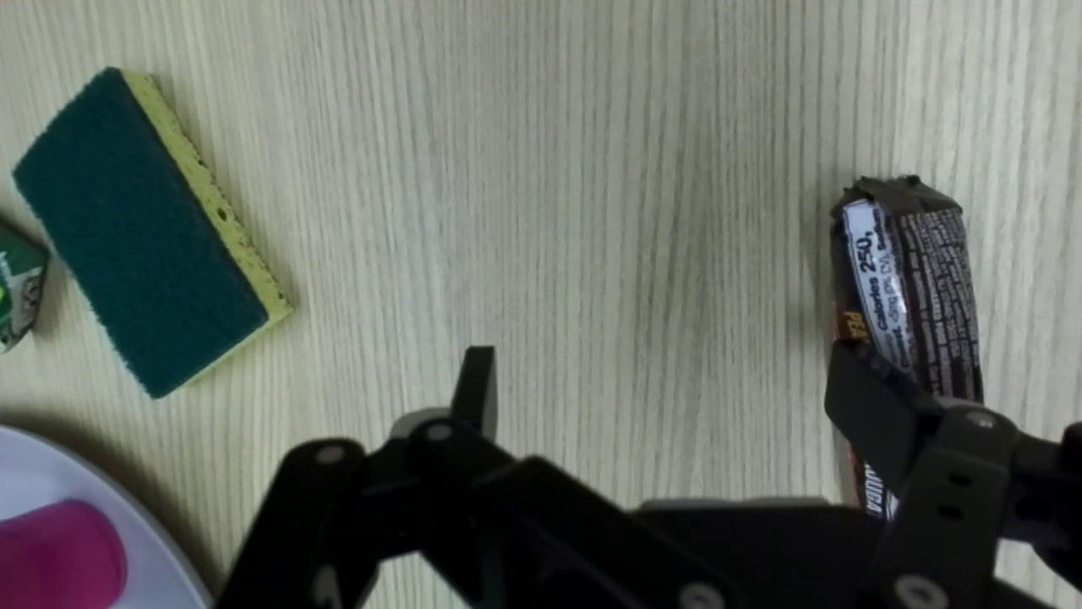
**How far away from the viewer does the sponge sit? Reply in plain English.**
Around 9.1 inches.

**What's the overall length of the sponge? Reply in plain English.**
It's 4.4 inches long.

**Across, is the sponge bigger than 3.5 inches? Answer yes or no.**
no

